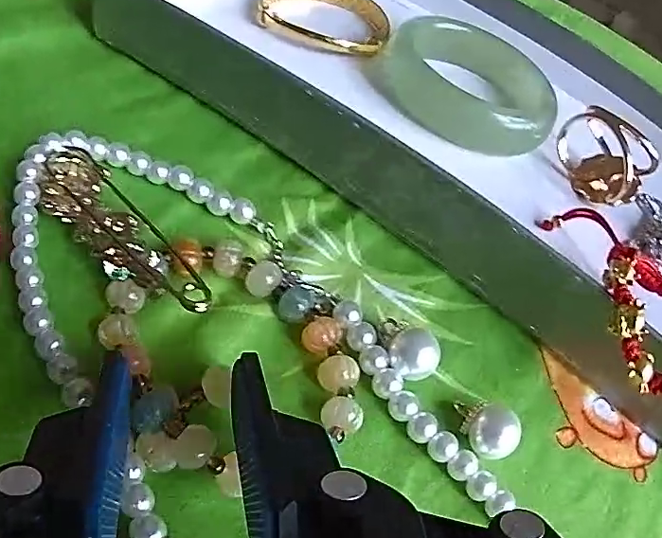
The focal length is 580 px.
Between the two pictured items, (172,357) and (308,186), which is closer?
(172,357)

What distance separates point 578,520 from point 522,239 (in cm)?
7.9

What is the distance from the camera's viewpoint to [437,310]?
170 millimetres

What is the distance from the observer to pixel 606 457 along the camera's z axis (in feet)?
0.509

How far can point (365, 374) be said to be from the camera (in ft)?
0.495

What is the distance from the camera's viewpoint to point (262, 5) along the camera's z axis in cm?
23.7

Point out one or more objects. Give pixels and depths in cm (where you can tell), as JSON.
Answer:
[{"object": "pearl necklace", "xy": [27, 286]}, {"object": "red cord bracelet", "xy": [658, 326]}, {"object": "jade bangle", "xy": [469, 83]}, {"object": "gold bangle", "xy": [322, 16]}, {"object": "grey tray", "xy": [270, 99], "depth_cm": 17.9}, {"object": "gold ring", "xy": [600, 164]}]

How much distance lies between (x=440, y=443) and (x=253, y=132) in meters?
0.117

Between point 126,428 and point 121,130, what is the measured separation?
0.383 ft

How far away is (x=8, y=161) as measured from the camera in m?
0.161

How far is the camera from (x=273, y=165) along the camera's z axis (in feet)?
0.622

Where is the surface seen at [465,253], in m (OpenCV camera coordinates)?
(0.040, -0.004, 0.170)

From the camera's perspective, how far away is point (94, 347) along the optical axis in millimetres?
133

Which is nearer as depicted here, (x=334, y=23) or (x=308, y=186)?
(x=308, y=186)

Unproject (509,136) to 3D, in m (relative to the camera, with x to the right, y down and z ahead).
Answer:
(0.070, -0.048, 0.214)

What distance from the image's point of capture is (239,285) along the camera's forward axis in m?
0.157

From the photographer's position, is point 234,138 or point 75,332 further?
point 234,138

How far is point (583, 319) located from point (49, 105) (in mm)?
187
